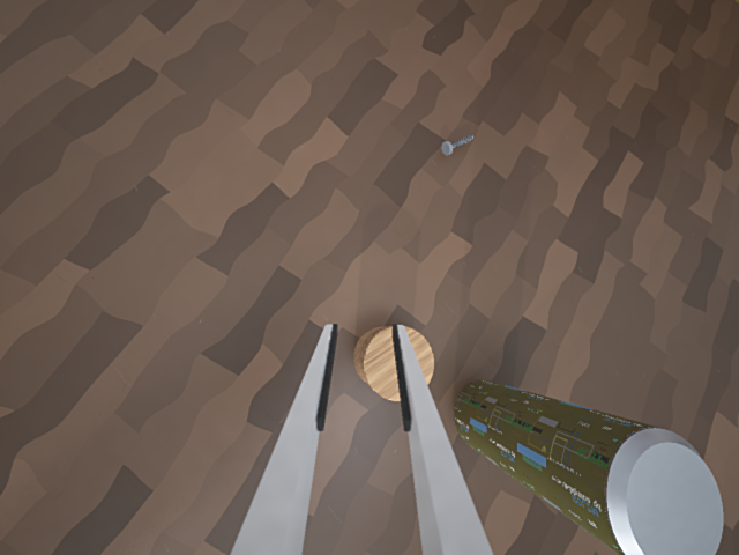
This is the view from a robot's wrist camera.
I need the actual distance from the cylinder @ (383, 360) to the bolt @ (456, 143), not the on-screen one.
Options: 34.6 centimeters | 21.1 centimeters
21.1 centimeters
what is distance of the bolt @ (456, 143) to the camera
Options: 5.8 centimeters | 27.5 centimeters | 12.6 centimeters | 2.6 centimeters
27.5 centimeters
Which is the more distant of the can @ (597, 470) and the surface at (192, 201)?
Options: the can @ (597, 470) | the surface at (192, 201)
the surface at (192, 201)
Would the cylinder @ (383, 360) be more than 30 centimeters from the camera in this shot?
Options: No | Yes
No
